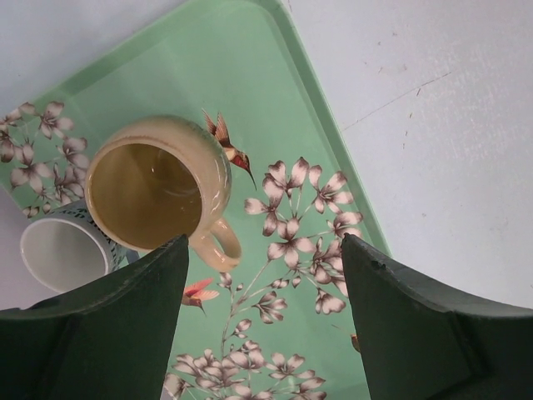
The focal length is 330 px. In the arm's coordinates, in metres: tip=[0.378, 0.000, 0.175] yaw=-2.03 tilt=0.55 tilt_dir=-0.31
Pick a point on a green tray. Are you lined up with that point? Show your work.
Green tray: pixel (230, 57)
Where the gripper would land: (282, 164)
Offset right in the picture ~ -0.044 m
Offset up in the picture ~ 0.091 m
Picture right, in the arm's axes = (cos(yaw), sin(yaw)) = (cos(-2.03), sin(-2.03)) = (-0.443, -0.896)
Picture up, in the arm's axes = (-sin(yaw), cos(yaw)) = (0.896, -0.443)
Move = offset right * picture right + offset up * picture up = -0.044 * (-0.443, -0.896) + 0.091 * (0.896, -0.443) = (0.101, -0.001) m
Goal = tip + move = (0.378, 0.000) + (0.101, -0.001) = (0.479, -0.001) m
Distance to move = sqrt(0.101**2 + (-0.001)**2) = 0.101 m
Lined up (within 0.02 m)? 0.101 >= 0.02, so no
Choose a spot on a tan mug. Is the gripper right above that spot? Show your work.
Tan mug: pixel (158, 185)
Where the gripper would land: (282, 164)
Offset right in the picture ~ -0.112 m
Offset up in the picture ~ -0.016 m
Picture right, in the arm's axes = (cos(yaw), sin(yaw)) = (cos(-2.03), sin(-2.03)) = (-0.443, -0.896)
Picture up, in the arm's axes = (-sin(yaw), cos(yaw)) = (0.896, -0.443)
Move = offset right * picture right + offset up * picture up = -0.112 * (-0.443, -0.896) + (-0.016) * (0.896, -0.443) = (0.035, 0.107) m
Goal = tip + move = (0.378, 0.000) + (0.035, 0.107) = (0.413, 0.107) m
Distance to move = sqrt(0.035**2 + 0.107**2) = 0.113 m
Lined up (within 0.02 m)? 0.113 >= 0.02, so no
